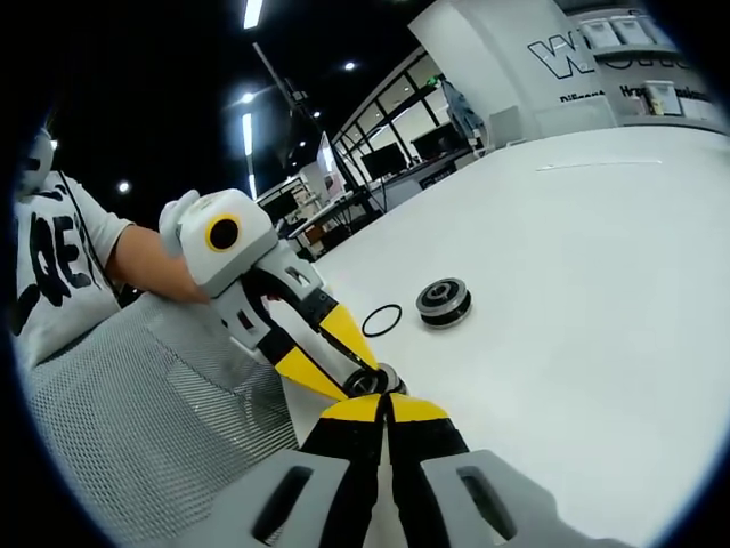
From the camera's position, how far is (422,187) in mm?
2110

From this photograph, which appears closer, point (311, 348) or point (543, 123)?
point (311, 348)

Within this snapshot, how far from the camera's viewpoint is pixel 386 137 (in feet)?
12.71

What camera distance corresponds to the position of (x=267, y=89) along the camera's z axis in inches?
80.55

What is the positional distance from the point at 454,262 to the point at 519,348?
14.8cm

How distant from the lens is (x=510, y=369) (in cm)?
11.1

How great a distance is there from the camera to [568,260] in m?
0.15

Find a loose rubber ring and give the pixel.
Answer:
(383, 319)

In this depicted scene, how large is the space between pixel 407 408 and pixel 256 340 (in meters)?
0.11

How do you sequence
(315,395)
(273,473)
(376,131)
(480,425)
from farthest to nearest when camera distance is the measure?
(376,131), (315,395), (480,425), (273,473)

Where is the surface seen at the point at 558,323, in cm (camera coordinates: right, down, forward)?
(11.1, 2.6, 11.4)

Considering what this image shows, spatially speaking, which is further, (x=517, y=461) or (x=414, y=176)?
(x=414, y=176)

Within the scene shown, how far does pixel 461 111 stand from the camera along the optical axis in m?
1.78

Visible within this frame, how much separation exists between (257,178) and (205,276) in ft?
16.37

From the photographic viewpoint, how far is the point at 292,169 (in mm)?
4501

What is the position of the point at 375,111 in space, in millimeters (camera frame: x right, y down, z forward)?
(4, -3018, 3557)

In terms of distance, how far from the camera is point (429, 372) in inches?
5.66

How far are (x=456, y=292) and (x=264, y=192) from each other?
17.268ft
